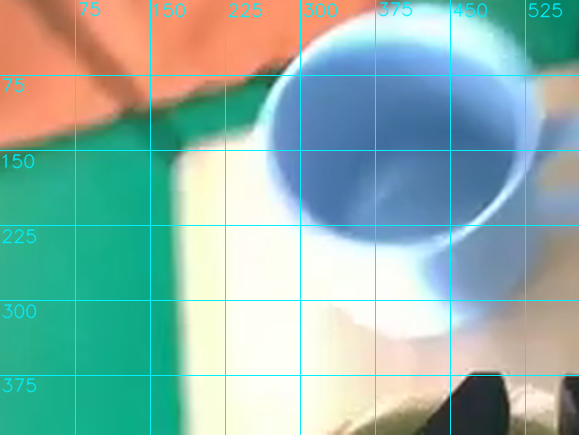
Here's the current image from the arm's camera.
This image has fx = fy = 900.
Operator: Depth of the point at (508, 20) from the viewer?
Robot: 17.3 in
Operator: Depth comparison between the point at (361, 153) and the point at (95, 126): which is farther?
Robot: the point at (95, 126)
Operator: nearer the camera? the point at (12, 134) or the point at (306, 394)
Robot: the point at (306, 394)
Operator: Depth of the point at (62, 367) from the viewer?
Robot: 17.1 in
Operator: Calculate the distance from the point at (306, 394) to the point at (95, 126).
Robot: 8.1 in
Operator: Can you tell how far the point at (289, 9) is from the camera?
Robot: 18.4 in
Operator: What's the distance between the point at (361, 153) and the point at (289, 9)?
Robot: 6.5 in
